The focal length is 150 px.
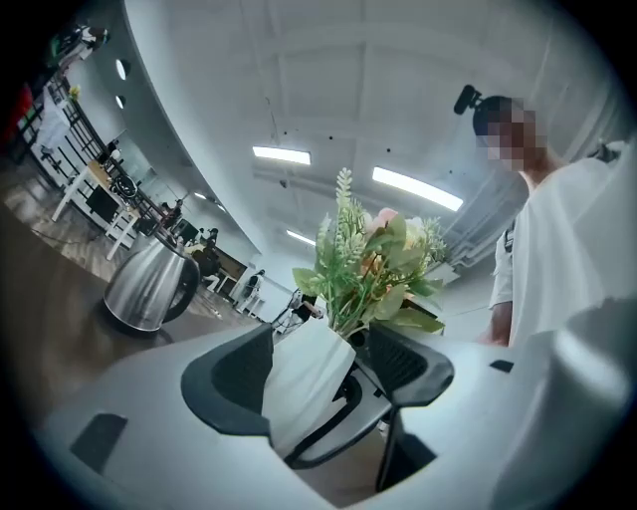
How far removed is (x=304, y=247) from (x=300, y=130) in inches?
141.79

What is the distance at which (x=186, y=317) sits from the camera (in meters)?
0.398

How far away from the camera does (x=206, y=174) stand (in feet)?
8.177

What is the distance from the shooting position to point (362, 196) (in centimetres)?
290.5

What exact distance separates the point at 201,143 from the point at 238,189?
1.425m

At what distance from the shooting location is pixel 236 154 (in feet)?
9.287

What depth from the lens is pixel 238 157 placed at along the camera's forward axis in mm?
2917

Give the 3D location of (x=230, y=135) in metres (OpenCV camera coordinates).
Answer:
(-1.971, -2.531, 2.447)

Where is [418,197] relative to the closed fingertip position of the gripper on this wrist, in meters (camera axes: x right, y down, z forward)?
(1.700, -1.046, 2.210)

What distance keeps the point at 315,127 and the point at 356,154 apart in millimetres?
875

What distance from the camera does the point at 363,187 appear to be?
2723mm

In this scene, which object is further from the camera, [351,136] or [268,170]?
[268,170]

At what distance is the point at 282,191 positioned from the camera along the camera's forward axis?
373.3cm

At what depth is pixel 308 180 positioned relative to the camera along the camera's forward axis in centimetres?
312.8

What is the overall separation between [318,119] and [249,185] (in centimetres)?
249.5

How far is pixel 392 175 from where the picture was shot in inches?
61.94

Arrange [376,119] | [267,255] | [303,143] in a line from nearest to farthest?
1. [376,119]
2. [303,143]
3. [267,255]

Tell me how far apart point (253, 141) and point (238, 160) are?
575mm

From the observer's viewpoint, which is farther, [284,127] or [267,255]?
[267,255]

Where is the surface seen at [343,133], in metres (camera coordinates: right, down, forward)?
(0.354, -1.956, 2.069)

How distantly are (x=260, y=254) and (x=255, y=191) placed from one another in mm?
2306

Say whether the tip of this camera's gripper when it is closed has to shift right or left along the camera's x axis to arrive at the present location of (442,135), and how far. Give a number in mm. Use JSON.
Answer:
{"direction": "right", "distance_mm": 1626}

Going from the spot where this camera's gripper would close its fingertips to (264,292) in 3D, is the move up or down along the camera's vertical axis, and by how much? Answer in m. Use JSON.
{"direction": "down", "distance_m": 1.227}

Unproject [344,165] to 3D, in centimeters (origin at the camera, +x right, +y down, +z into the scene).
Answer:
(42.0, -162.6, 254.2)

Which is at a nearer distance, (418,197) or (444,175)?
(444,175)

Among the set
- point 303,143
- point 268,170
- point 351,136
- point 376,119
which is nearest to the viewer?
point 376,119

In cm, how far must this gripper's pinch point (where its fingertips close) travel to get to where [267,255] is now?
556.7
